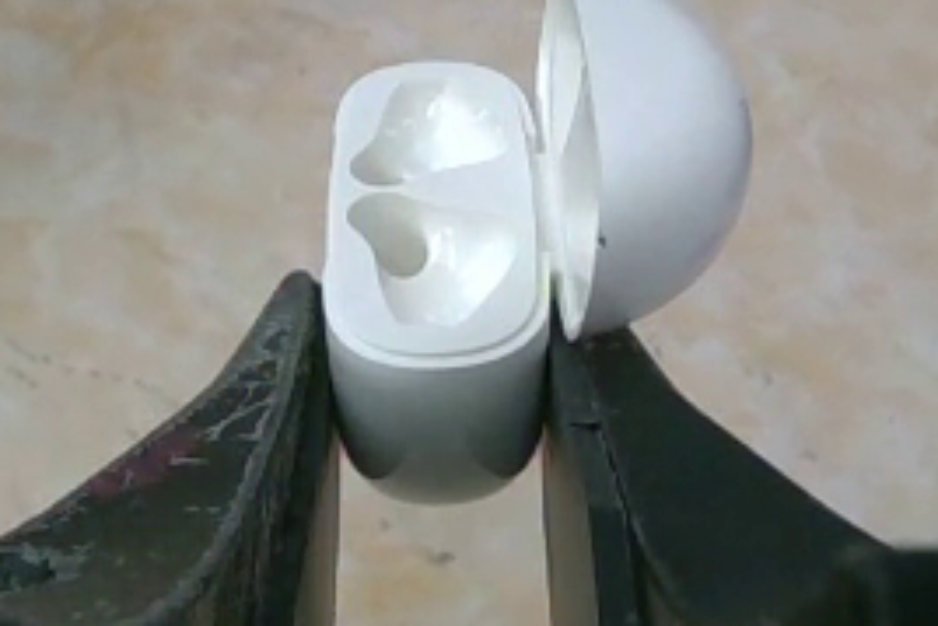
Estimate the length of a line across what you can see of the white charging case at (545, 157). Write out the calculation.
Physical span ≈ 4.6 cm
Edge pixels: (334, 390), (679, 12)
Apparent span = sqrt((679 - 334)^2 + (390 - 12)^2) = 512 px
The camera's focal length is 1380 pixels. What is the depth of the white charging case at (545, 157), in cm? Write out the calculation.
Depth = focal length * physical span / apparent span = 1380 * 4.6 / 512 = 12.4 cm
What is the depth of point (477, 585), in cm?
29.5
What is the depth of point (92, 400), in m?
0.33
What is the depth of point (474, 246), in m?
0.13
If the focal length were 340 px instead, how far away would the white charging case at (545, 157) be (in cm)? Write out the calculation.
Depth = focal length * physical span / apparent span = 340 * 4.6 / 512 = 3.1 cm
